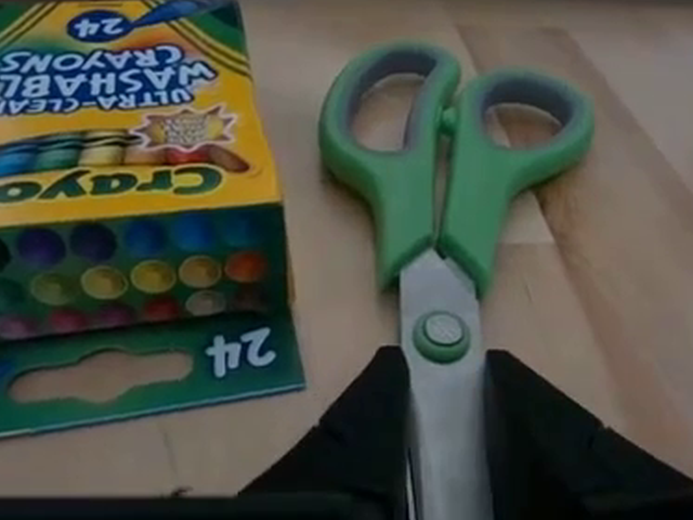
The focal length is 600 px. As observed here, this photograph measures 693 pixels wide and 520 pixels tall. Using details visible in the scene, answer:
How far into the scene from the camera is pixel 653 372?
116 mm

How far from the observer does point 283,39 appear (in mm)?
212

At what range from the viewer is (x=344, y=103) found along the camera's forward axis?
162 millimetres

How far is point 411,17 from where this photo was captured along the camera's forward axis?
23.2 cm

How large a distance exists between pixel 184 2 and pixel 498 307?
0.116m

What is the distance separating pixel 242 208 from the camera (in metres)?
0.103

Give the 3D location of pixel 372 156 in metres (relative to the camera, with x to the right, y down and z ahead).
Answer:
(0.006, -0.024, 0.144)

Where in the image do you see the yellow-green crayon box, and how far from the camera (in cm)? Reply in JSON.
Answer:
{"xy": [71, 164], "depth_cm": 11.1}

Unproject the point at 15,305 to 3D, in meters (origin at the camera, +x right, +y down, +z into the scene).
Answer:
(-0.055, 0.008, 0.105)

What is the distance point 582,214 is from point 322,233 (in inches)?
2.59

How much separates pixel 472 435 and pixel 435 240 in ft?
0.156

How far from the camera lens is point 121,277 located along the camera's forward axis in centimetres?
10.6

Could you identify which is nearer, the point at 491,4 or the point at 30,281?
the point at 30,281

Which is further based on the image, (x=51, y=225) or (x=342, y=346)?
(x=342, y=346)

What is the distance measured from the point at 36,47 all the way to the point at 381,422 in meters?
0.123

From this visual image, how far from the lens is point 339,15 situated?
229 millimetres

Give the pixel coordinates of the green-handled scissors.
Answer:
[446,164]

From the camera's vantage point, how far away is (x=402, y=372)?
0.095 m

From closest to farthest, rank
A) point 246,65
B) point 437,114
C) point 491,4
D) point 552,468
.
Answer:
point 552,468, point 246,65, point 437,114, point 491,4
